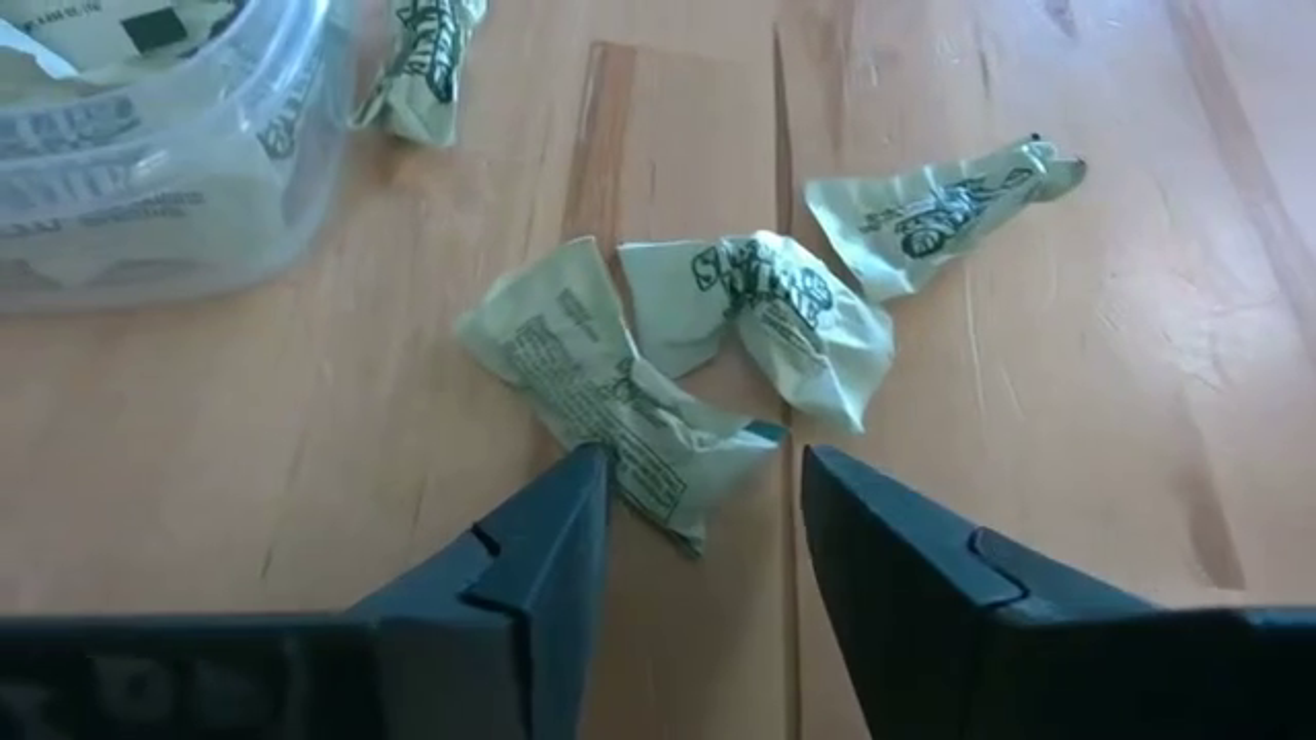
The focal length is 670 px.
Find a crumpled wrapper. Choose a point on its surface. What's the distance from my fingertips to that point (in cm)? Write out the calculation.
Where the fingertips would meet: at (718, 483), depth ≈ 10.9 cm
Crumpled wrapper: at (659, 401), depth ≈ 10.9 cm
Forward = object depth - fingertip depth = 10.9 - 10.9 = 0.0 cm
Right of the fingertips ≈ -1.0 cm
Down from the fingertips ≈ -1.3 cm
Total distance = √(forward² + right² + down²) = √(0.0² + (-1.0)² + (-1.3)²) = 1.6 cm
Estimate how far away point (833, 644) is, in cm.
10.6
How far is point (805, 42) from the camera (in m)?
0.163
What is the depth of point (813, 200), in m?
0.140
